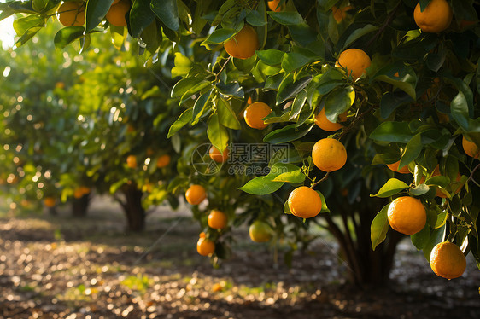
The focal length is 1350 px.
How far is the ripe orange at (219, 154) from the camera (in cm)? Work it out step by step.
Opposite edges: (208, 154), (228, 154)
True size ~ 4.6 cm
Size in pixels = 228 - 208 = 20 px
Depth = focal length * true size / size in pixels = 1350 * 4.6 / 20 = 310.5 cm
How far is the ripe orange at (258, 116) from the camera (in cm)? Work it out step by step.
Opposite edges: (243, 112), (271, 111)
True size ~ 5.6 cm
Size in pixels = sqrt((271 - 243)**2 + (112 - 111)**2) = 28 px
Depth = focal length * true size / size in pixels = 1350 * 5.6 / 28 = 270.0 cm
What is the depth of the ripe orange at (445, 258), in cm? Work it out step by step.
Opposite edges: (448, 241), (448, 279)
True size ~ 7.2 cm
Size in pixels = 279 - 241 = 38 px
Depth = focal length * true size / size in pixels = 1350 * 7.2 / 38 = 255.8 cm
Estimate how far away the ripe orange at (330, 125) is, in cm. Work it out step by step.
Opposite edges: (314, 119), (346, 119)
True size ~ 6.1 cm
Size in pixels = 346 - 314 = 32 px
Depth = focal length * true size / size in pixels = 1350 * 6.1 / 32 = 257.3 cm
